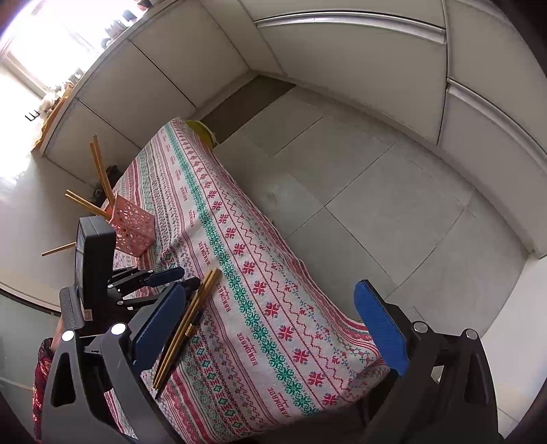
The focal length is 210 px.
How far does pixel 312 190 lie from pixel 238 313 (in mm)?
464

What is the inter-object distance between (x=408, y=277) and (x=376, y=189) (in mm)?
249

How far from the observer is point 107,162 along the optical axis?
3.011ft

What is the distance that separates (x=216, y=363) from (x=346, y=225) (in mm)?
440

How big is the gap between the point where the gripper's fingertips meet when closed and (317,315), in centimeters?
9.3

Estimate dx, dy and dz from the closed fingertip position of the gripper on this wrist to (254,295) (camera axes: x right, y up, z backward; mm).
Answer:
(-17, -37, -86)

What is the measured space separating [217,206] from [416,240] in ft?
1.48

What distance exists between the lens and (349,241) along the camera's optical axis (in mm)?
500

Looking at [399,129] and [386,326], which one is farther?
[399,129]

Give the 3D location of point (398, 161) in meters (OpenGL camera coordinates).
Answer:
(0.373, 0.187, -0.508)

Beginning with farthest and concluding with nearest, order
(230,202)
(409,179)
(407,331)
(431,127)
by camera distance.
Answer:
(409,179) → (431,127) → (230,202) → (407,331)

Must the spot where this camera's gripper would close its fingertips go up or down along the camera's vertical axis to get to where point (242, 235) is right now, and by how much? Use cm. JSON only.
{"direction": "up", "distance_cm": 2.5}

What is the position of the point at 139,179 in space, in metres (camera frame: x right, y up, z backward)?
(-0.356, 0.127, -0.488)

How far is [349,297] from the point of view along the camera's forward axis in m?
0.45

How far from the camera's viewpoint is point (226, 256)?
255 mm

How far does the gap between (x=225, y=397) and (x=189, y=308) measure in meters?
0.12

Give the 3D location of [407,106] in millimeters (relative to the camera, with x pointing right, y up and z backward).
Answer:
(342, 298, -379)

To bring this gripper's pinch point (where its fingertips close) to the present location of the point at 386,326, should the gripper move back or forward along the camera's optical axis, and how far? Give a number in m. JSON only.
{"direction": "back", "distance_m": 0.057}

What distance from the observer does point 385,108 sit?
466mm

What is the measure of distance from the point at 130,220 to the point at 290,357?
322mm

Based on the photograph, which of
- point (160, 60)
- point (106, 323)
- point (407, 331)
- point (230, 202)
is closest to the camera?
point (407, 331)

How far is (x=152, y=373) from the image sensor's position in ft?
0.77

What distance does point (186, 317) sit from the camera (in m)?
0.24

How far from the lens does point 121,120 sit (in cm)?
81.9

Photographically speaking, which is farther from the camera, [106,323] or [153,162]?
[153,162]

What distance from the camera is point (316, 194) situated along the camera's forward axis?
59.2cm

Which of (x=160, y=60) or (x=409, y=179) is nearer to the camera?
(x=409, y=179)
